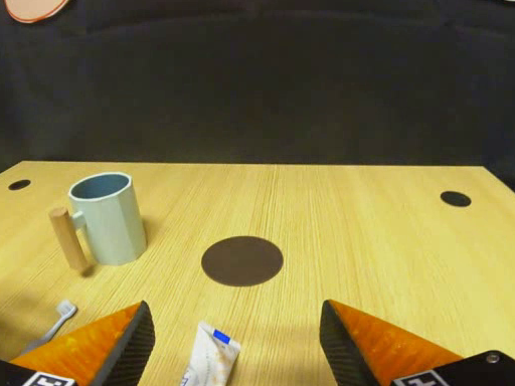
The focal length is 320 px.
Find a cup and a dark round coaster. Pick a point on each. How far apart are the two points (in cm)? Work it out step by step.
Cup: pixel (107, 209), depth ≈ 31.3 cm
Dark round coaster: pixel (241, 259), depth ≈ 34.6 cm
Difference across the image ≈ 15.5 cm
Depth difference = 34.6 − 31.3 = 3.3 cm
Distance = √(difference across the image² + depth difference²) = √(15.5² + 3.3²) = 15.8 cm
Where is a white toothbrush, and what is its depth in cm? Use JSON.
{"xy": [66, 310], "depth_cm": 26.5}
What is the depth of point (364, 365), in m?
0.083
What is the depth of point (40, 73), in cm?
59.0
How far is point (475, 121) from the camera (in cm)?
45.4
